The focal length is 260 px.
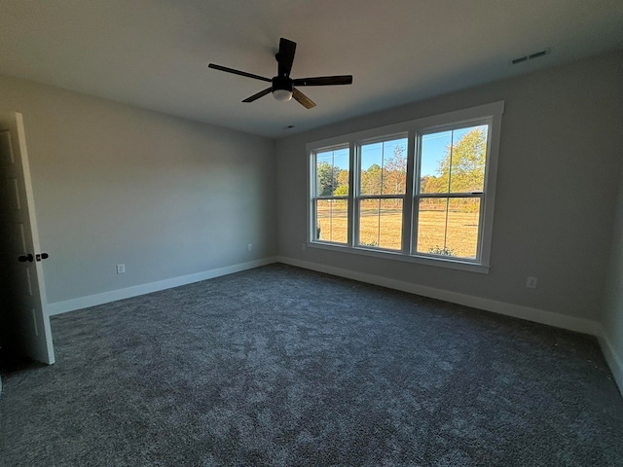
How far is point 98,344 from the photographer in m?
2.35

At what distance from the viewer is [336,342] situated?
7.79 feet

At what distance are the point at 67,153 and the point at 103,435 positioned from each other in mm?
3099

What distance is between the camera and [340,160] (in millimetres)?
4422

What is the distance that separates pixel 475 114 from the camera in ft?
9.68

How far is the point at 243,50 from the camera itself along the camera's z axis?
2238 mm

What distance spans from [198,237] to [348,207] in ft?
8.39

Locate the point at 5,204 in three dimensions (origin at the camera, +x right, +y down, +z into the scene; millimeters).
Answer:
(-2417, -227, 2031)

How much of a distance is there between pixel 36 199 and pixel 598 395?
17.3 ft

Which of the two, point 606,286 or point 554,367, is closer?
point 554,367

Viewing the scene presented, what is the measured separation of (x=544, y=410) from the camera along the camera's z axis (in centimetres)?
159

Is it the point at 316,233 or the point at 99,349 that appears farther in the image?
the point at 316,233

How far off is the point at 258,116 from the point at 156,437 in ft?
12.5

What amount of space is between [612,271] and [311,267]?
3810 millimetres

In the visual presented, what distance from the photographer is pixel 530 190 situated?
271 cm

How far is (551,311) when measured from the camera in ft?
8.77

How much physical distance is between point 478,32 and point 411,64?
58cm

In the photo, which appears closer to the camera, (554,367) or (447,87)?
(554,367)

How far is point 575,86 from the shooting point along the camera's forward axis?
242cm

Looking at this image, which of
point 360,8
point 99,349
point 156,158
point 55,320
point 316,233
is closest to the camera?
point 360,8

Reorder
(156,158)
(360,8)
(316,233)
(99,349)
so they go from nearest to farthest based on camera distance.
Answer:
(360,8)
(99,349)
(156,158)
(316,233)

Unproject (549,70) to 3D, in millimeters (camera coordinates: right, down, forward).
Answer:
(2336, -1601, 2525)

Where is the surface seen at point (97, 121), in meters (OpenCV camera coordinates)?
(-2.64, -1.39, 3.18)
